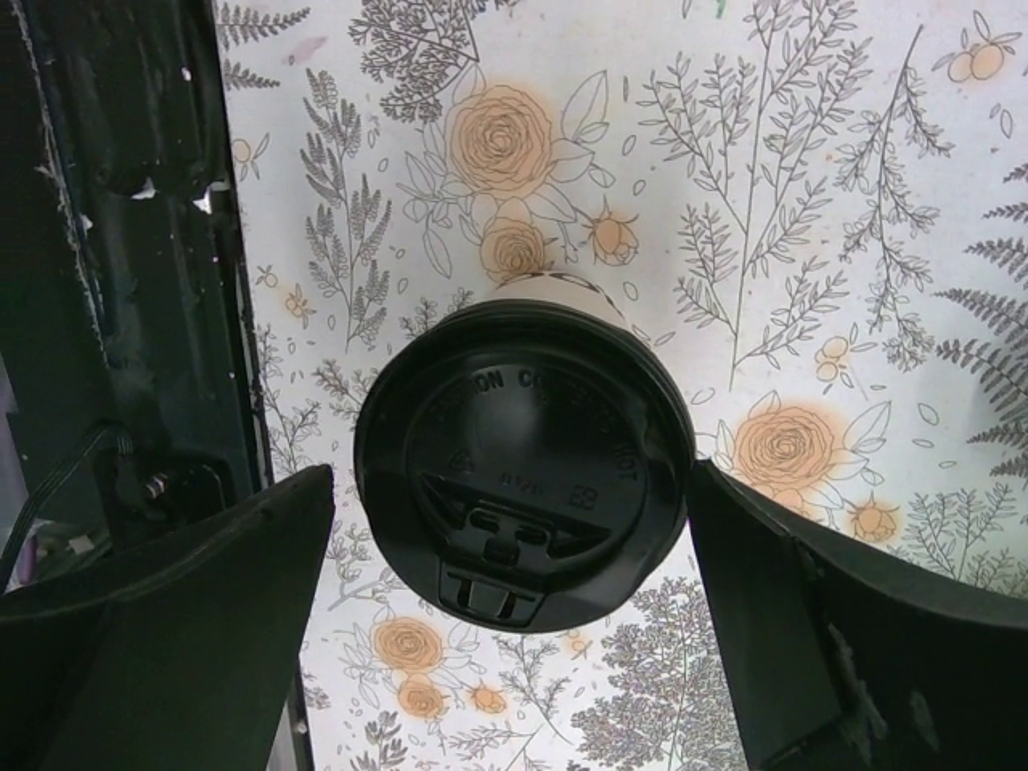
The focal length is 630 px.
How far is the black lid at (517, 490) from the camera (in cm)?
16.7
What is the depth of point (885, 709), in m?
0.07
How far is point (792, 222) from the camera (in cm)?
23.3
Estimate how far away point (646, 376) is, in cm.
14.9
